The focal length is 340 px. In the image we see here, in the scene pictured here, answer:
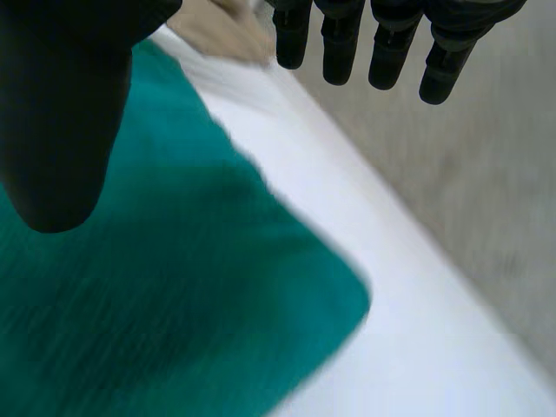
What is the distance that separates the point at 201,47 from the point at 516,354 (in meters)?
0.601

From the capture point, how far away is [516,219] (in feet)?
1.731

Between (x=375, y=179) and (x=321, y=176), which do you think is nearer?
(x=321, y=176)

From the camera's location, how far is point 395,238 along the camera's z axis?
1.521ft

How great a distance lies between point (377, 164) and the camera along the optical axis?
26.12 inches

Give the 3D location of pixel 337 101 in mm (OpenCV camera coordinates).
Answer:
(132, -220, 719)

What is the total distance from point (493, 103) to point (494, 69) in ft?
0.180

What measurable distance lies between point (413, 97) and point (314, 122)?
0.189m

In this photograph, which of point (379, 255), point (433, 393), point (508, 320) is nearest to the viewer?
point (433, 393)

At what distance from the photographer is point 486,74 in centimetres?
54.9

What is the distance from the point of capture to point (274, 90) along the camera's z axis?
552 millimetres

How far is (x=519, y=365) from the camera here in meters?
0.455

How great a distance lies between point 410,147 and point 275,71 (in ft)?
0.956

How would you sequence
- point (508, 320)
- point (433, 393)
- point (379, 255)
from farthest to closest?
point (508, 320) → point (379, 255) → point (433, 393)

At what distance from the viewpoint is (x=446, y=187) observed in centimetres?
58.9

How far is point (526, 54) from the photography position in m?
0.515

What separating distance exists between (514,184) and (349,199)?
0.289 m

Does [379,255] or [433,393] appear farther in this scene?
[379,255]

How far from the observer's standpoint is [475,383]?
33.5 cm

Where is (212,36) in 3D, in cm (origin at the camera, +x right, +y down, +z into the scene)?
(-8.4, -22.8, 45.9)

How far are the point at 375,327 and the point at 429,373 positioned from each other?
0.220ft

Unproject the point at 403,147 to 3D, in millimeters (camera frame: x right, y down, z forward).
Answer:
(239, -108, 634)
